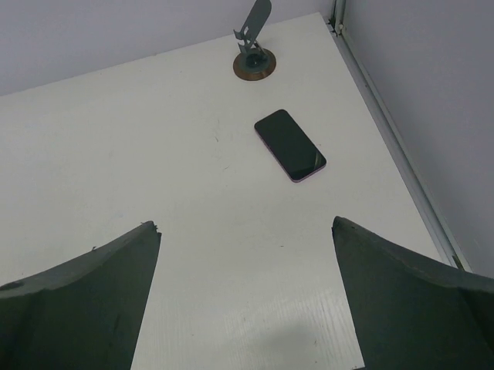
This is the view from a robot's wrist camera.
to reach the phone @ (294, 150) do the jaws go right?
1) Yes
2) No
1
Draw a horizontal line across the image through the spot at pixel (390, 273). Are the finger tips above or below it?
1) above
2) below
1
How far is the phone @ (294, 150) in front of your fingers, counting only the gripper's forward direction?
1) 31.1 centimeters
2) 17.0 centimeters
1
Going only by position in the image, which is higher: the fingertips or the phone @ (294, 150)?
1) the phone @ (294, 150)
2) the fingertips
1
